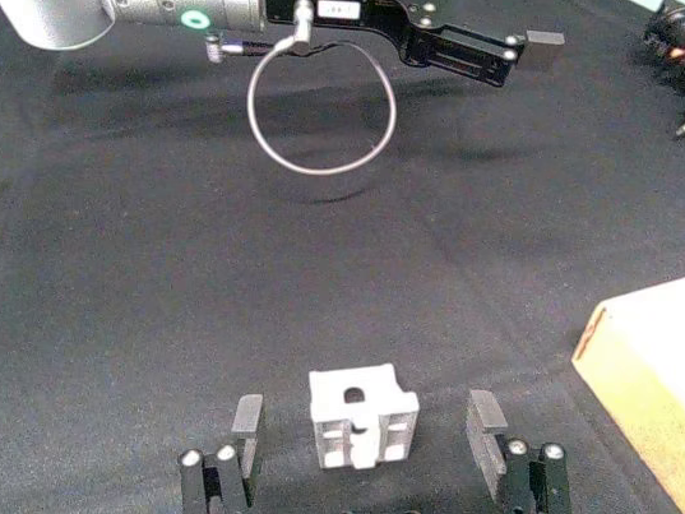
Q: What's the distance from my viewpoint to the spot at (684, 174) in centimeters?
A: approximately 32.1 centimeters
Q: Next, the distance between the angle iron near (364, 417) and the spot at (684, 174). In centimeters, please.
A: approximately 28.2 centimeters
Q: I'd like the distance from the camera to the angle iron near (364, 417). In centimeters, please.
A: approximately 16.5 centimeters
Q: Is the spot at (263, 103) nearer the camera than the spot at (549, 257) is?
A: no
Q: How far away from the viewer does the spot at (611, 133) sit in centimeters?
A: approximately 35.5 centimeters
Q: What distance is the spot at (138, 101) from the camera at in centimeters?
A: approximately 39.1 centimeters
